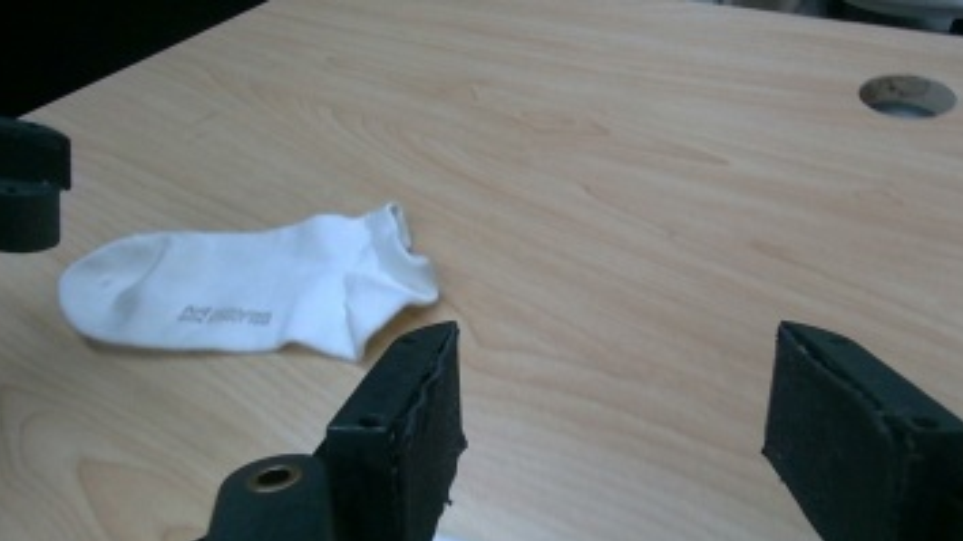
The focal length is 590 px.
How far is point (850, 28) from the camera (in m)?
0.393
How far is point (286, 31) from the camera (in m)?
0.498
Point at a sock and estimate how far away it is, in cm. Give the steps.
Pixel: (303, 284)
Opposite edges: (68, 318), (433, 275)
Size in pixels = √((433 - 68)² + (318 - 275)²) = 368 px
Actual size ≈ 16.7 cm
Depth = focal length × actual size / size in pixels = 590 × 16.7 / 368 = 26.8 cm
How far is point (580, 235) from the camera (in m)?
0.279
